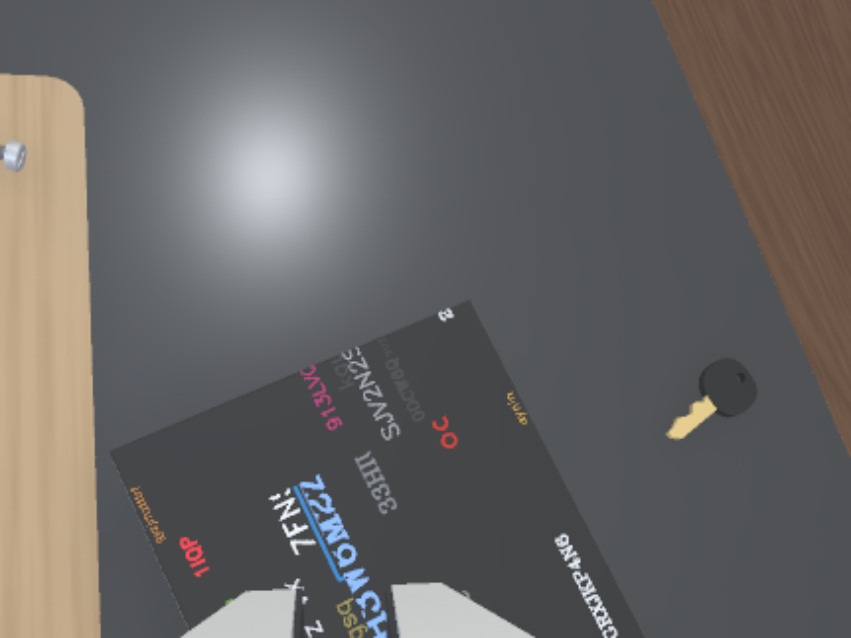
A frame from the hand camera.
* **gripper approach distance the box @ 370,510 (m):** 0.081
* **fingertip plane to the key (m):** 0.185
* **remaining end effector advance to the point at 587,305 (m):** 0.200
